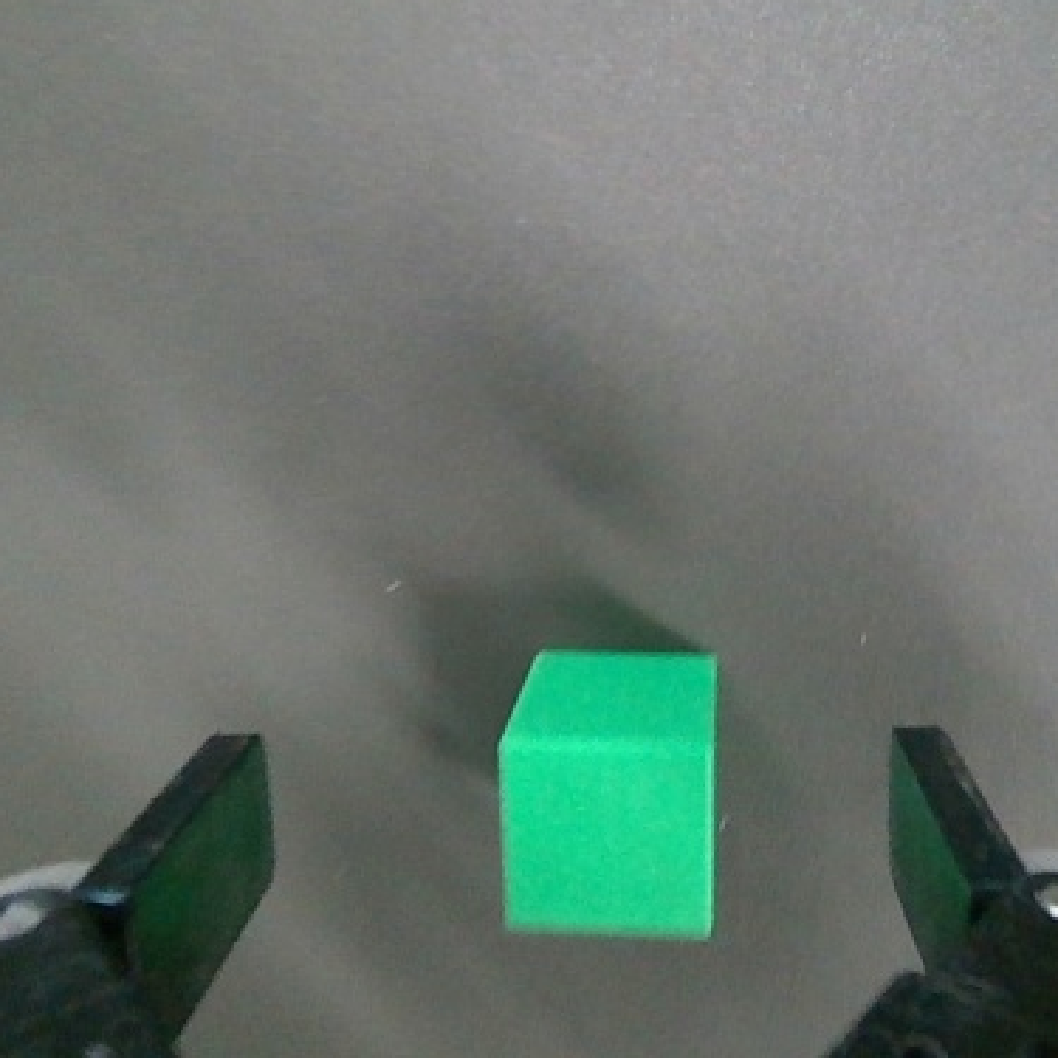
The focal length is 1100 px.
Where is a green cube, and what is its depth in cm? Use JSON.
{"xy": [610, 794], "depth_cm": 17.5}
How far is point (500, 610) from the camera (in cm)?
21.0
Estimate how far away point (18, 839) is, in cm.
22.8
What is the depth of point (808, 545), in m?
0.203
